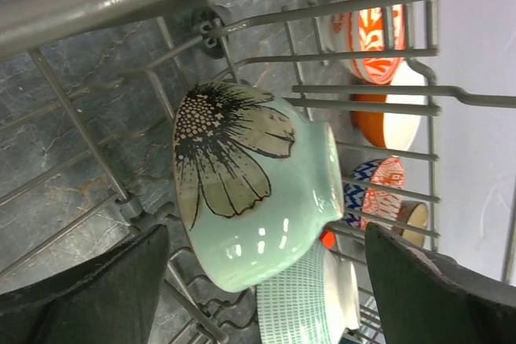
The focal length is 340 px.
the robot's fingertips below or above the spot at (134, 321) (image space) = Above
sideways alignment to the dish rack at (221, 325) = Left: 0.043 m
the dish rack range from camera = 0.320 m
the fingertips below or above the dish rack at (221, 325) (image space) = Above
